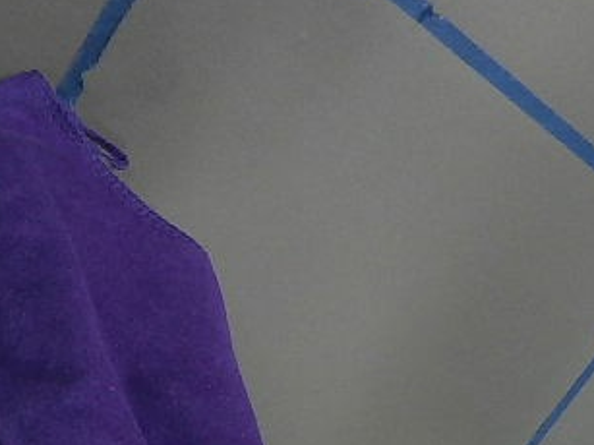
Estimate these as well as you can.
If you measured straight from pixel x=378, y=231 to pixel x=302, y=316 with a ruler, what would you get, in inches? 2.3
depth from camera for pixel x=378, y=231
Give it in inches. 18.7
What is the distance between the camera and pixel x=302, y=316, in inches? 18.7
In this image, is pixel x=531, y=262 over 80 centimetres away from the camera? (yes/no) no
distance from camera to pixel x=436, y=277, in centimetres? 50.7
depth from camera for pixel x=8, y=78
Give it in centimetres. 35.9
